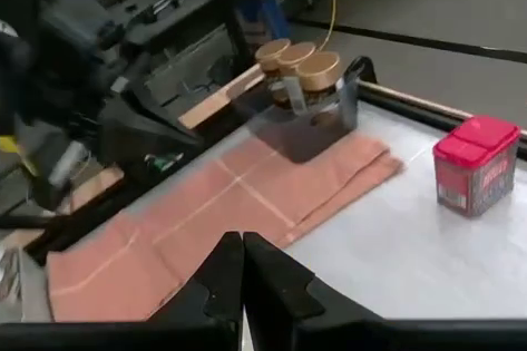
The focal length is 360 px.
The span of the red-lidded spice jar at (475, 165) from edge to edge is 7.8 cm.
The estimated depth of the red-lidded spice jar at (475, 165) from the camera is 32.9 cm.
